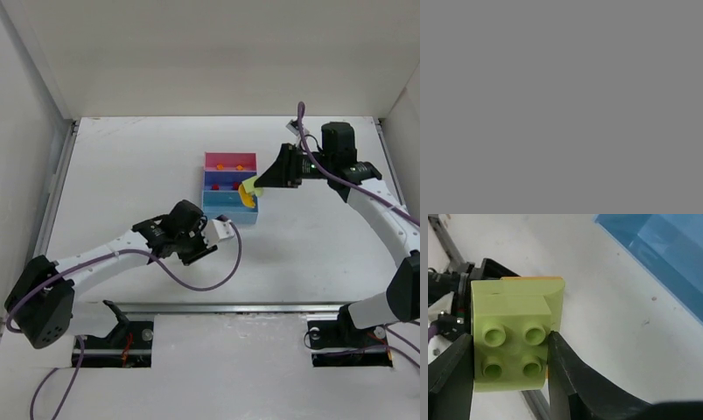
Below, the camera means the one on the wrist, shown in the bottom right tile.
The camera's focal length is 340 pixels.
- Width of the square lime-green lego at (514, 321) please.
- 3.1 centimeters
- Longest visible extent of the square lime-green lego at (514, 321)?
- 5.5 centimeters
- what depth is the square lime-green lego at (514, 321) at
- 13.7 centimeters
